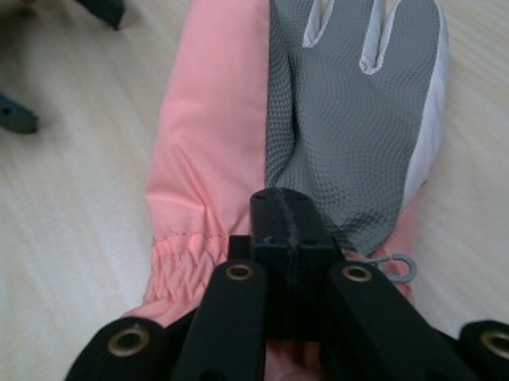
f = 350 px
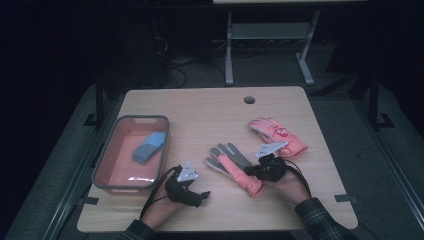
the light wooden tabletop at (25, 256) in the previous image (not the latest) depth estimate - 0.14 meters
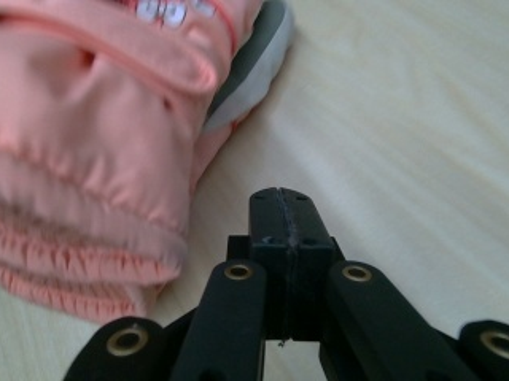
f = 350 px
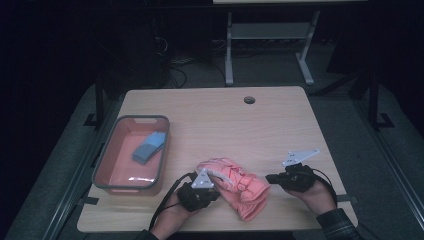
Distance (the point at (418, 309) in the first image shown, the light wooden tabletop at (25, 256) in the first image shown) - 0.16 meters
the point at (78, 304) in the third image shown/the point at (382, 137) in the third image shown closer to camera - the point at (78, 304) in the third image shown
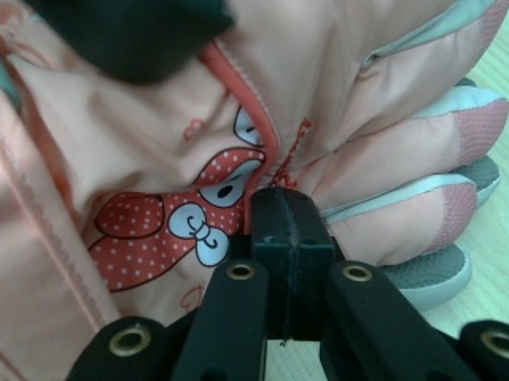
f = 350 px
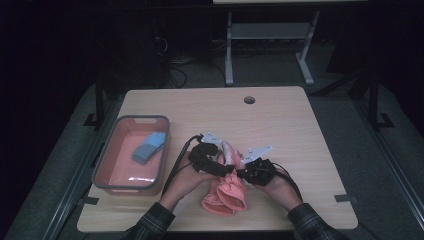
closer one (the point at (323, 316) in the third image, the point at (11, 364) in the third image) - the point at (323, 316) in the third image
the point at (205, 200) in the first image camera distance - 0.12 meters
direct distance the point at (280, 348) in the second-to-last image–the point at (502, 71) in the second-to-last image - 0.17 meters
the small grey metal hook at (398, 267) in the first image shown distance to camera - 0.10 meters
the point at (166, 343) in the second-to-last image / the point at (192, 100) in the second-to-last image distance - 0.05 meters
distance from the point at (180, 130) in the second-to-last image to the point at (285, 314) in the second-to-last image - 0.05 meters
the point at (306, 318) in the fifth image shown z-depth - 0.08 meters
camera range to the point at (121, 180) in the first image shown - 0.16 meters
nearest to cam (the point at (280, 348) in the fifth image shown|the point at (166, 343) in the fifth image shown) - the point at (166, 343) in the fifth image shown
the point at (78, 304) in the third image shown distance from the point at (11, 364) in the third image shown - 0.06 meters
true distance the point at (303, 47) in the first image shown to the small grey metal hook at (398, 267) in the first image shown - 0.11 meters
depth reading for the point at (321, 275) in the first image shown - 0.08 meters
